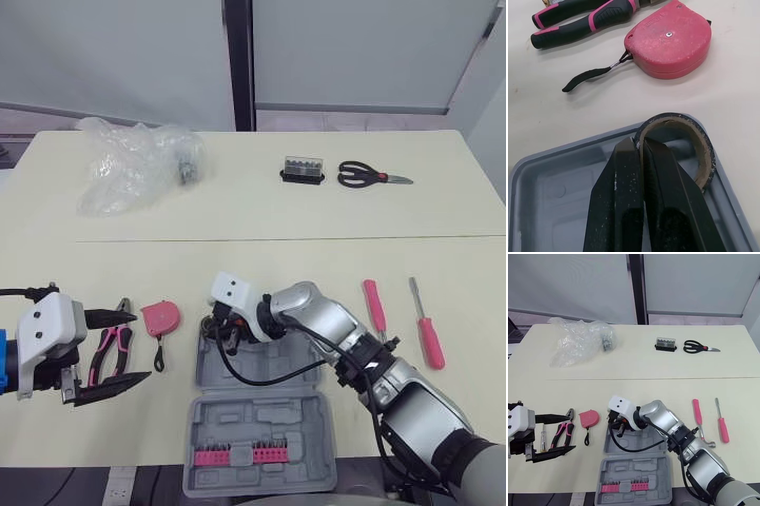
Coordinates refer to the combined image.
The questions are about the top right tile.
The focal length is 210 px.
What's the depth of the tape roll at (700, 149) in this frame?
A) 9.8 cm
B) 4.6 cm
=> A) 9.8 cm
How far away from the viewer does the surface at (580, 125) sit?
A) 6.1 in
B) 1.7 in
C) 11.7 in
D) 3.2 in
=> A) 6.1 in
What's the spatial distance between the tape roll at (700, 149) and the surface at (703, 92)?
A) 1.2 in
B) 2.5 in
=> B) 2.5 in
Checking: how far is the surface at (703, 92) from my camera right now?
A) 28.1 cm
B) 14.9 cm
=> B) 14.9 cm
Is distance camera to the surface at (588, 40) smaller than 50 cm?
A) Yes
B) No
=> A) Yes
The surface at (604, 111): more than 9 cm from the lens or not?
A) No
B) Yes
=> B) Yes
